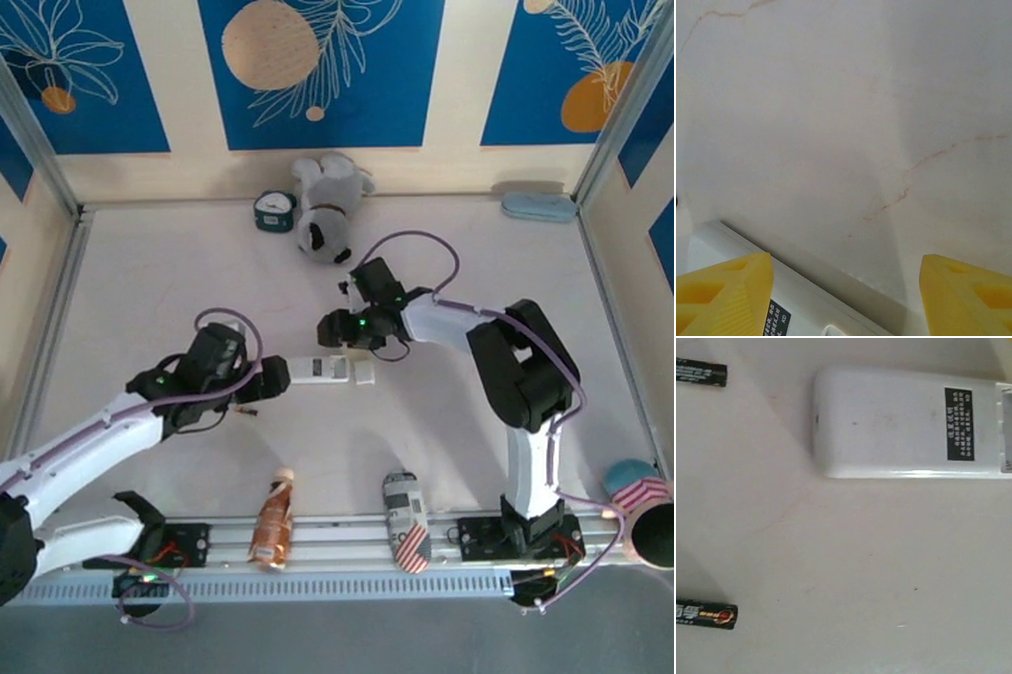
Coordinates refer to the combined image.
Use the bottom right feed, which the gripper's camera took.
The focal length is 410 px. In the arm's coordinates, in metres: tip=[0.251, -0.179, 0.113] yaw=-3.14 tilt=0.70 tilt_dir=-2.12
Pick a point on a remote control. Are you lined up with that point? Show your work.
Remote control: pixel (919, 423)
Spot straight below the gripper: (753, 562)
Offset right in the image ~ 0.075 m
Offset up in the image ~ 0.064 m
Image right, in the arm's axes = (cos(yaw), sin(yaw)) = (cos(-3.14), sin(-3.14)) = (-1.000, -0.002)
Image up, in the arm's axes = (-sin(yaw), cos(yaw)) = (0.002, -1.000)
Move = offset right * image right + offset up * image up = 0.075 * (-1.000, -0.002) + 0.064 * (0.002, -1.000) = (-0.075, -0.064) m
Target = tip + move = (0.251, -0.179) + (-0.075, -0.064) = (0.176, -0.243) m
Distance to move = sqrt((-0.075)**2 + (-0.064)**2) = 0.099 m
Lined up (within 0.02 m)? 0.099 >= 0.02, so no
